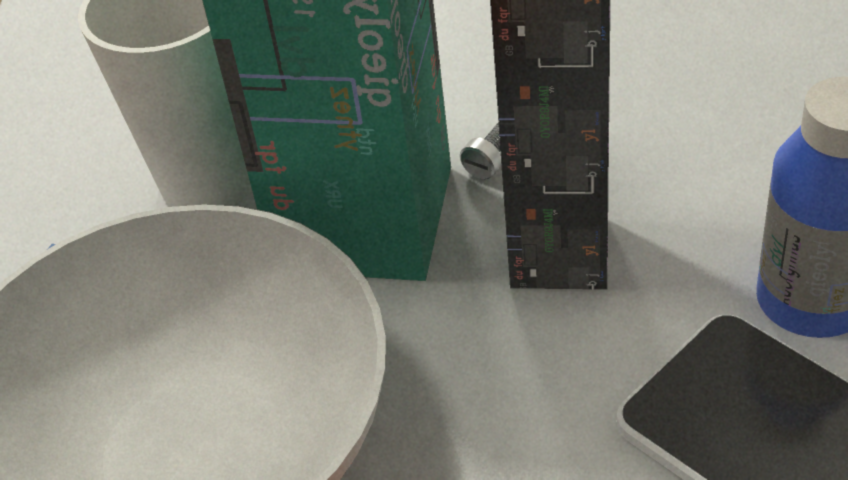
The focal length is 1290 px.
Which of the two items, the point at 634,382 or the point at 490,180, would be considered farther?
the point at 490,180

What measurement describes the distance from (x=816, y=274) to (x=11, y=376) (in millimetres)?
316

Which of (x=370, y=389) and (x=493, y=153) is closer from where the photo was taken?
(x=370, y=389)

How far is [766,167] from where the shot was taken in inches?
23.31

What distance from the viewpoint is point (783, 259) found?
0.502 metres

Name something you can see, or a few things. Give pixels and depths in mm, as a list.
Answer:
- bolt [482,155]: 591 mm

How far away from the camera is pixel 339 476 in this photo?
442mm

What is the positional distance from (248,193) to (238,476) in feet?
0.532

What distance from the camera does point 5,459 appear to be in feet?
1.606

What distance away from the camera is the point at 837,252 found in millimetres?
485

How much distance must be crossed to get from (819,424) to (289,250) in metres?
0.216

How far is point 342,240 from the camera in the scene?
0.552m

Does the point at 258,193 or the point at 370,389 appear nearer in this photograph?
the point at 370,389

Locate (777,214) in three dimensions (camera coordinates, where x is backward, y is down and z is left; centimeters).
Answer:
(-49.2, -1.0, -13.5)

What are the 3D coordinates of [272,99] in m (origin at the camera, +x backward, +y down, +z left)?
(-0.499, -0.054, 0.059)

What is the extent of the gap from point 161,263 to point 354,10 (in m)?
0.147

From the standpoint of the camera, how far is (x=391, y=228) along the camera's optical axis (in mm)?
541

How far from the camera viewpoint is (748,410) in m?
0.490
